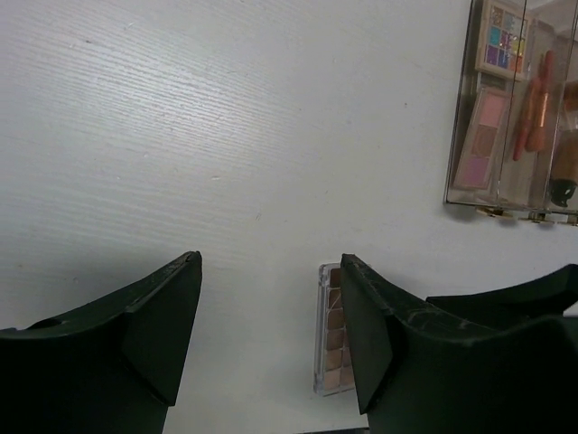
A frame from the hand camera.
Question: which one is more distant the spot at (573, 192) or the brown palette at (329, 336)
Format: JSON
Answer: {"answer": "spot at (573, 192)"}

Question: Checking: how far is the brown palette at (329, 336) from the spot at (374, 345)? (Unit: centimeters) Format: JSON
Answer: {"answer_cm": 26.2}

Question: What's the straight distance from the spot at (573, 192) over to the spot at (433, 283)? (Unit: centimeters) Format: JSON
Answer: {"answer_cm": 22.9}

